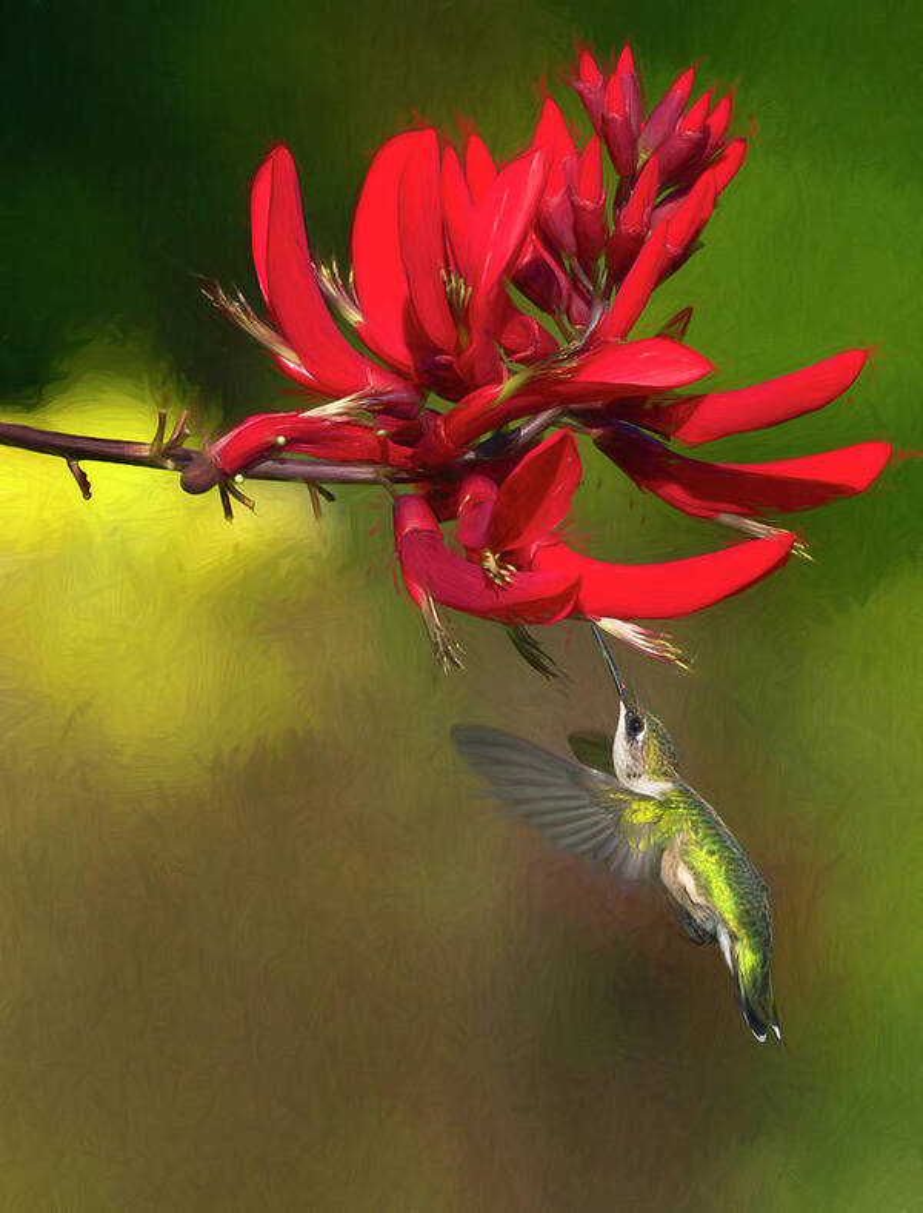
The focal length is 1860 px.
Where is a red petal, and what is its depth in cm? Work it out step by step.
Position in the image: (743, 477)
Edge pixels: (599, 447), (869, 484)
Span in pixels = √((869 − 599)² + (484 − 447)²) = 273 px
Physical span ≈ 4.5 cm
Depth = focal length × physical span ÷ span in pixels = 1860 × 4.5 ÷ 273 = 30.7 cm
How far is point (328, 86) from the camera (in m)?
0.443
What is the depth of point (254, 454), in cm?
28.3
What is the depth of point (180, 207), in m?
0.439
